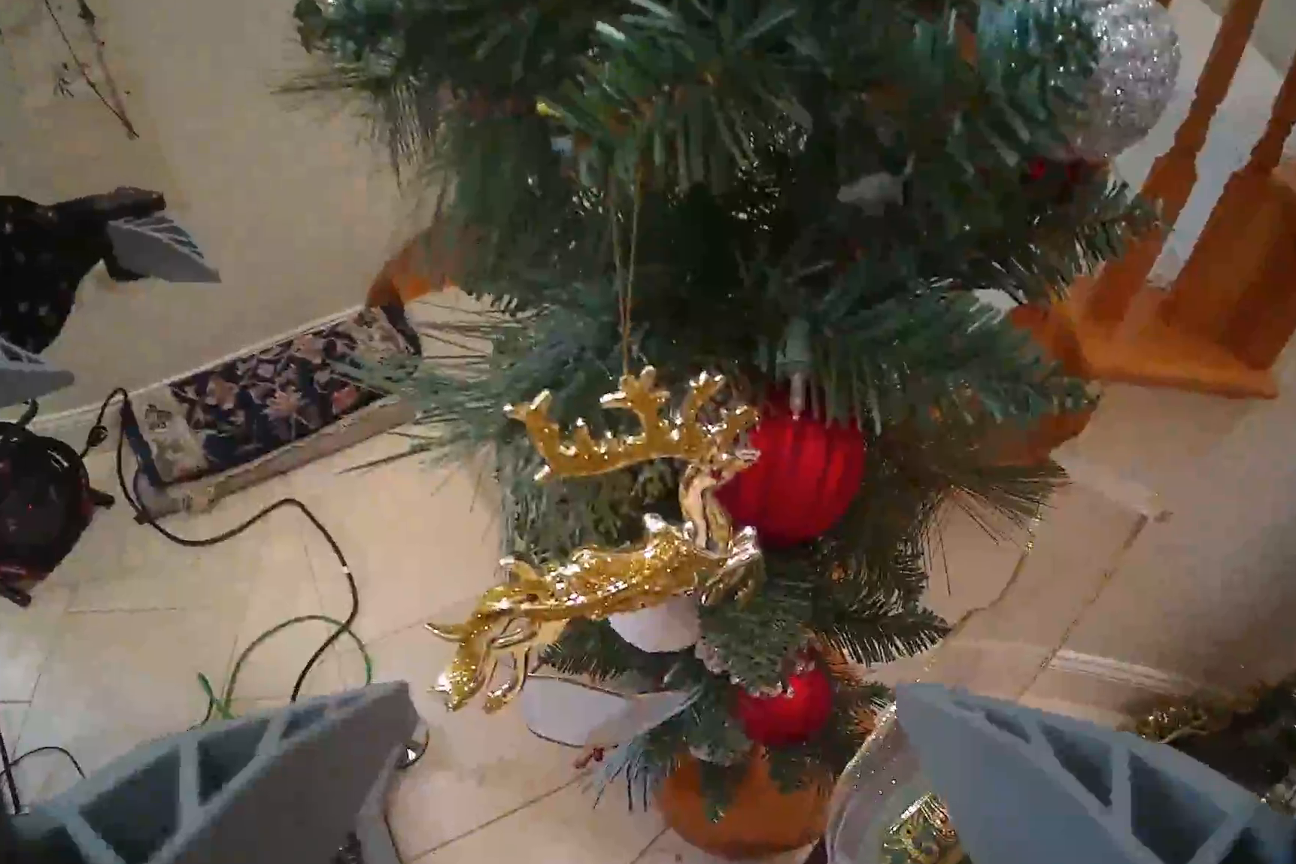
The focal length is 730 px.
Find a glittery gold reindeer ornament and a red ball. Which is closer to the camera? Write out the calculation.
Glittery gold reindeer ornament: pixel (697, 556), depth ~ 26.2 cm
Red ball: pixel (777, 716), depth ~ 48.7 cm
Depths: 26.2 < 48.7
Closer to the camera: glittery gold reindeer ornament
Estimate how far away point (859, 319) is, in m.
0.235
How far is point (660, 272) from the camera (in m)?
0.244
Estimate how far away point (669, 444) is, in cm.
22.4
